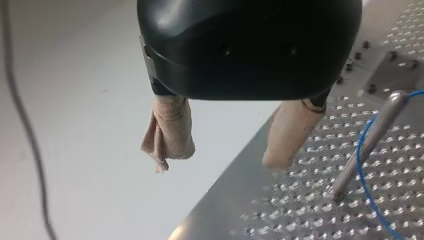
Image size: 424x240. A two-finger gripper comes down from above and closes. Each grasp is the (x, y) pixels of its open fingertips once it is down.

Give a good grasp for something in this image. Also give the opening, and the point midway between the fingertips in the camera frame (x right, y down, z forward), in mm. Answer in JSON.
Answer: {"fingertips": [[362, 127], [407, 124]], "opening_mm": 34, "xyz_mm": [126, -2, 226]}

